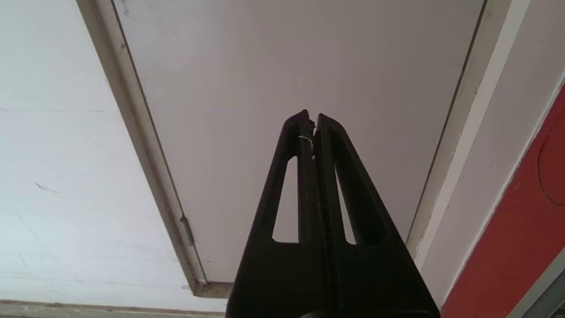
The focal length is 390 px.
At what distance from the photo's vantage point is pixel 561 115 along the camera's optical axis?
0.533 meters

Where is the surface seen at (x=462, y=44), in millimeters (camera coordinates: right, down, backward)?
(256, -163, -542)

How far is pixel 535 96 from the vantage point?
55.2cm

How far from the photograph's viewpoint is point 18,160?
0.729 metres

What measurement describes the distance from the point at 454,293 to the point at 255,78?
0.709 metres

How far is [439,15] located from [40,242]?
992 mm

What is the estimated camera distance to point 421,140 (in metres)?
0.673

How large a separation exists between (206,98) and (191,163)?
16.3 cm

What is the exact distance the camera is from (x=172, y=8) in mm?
527

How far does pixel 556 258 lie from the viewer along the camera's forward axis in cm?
54.7

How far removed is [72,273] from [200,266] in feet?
1.145

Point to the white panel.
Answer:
(301, 12)

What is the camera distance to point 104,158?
71.1 cm

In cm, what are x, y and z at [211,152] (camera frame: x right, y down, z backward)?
(-13.1, -1.5, -72.1)

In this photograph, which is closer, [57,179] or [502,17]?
[502,17]

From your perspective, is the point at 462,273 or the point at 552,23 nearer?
the point at 552,23

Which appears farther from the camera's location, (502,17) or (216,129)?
(216,129)

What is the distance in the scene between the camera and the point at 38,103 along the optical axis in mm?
627
